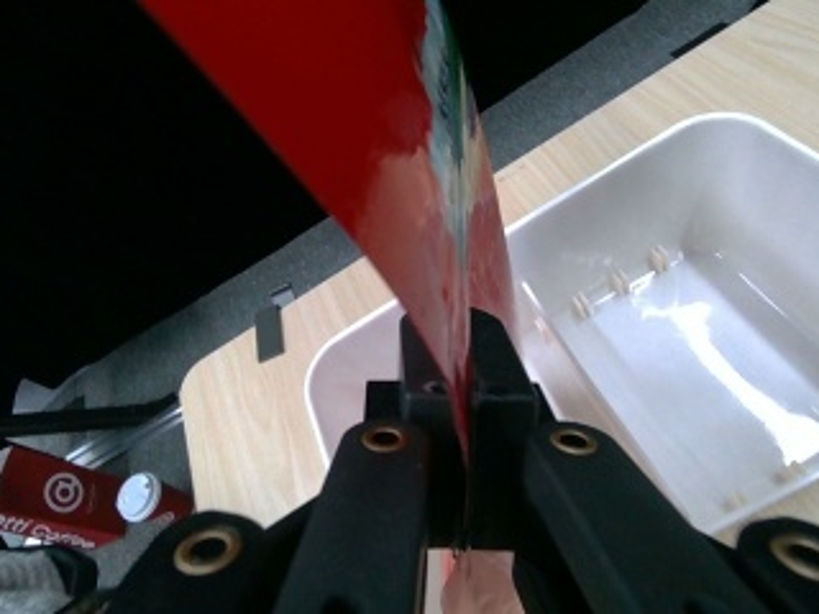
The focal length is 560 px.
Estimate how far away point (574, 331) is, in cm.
32.0
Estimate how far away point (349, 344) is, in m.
0.274
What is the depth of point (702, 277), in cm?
30.6
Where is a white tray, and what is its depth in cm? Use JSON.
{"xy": [725, 272], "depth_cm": 30.2}
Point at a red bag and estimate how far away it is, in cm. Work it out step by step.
Position in the image: (42, 497)
Edges: (17, 532), (35, 452)
Span in the image = sqrt((35 - 17)^2 + (532 - 452)^2) = 82 px
Physical span ≈ 14.9 cm
Distance from the camera = focal length * physical span / span in the image = 560 * 14.9 / 82 = 101.8 cm
